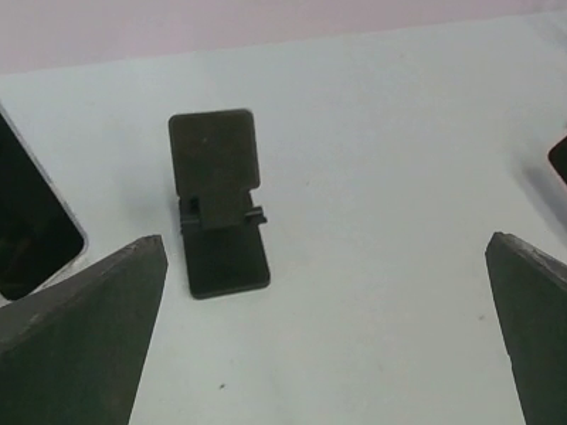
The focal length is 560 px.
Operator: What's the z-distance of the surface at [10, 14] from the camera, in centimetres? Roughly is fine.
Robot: The depth is 61 cm.
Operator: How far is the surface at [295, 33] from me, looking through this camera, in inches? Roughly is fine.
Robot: Estimated at 29 in.
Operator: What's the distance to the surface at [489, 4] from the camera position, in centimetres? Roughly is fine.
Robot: 79 cm, roughly.
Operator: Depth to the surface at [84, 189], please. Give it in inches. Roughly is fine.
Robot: It's 22 in away.
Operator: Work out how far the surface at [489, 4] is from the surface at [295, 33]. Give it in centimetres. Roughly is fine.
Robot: About 31 cm, straight-line.
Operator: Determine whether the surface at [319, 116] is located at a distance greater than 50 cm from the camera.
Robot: Yes.
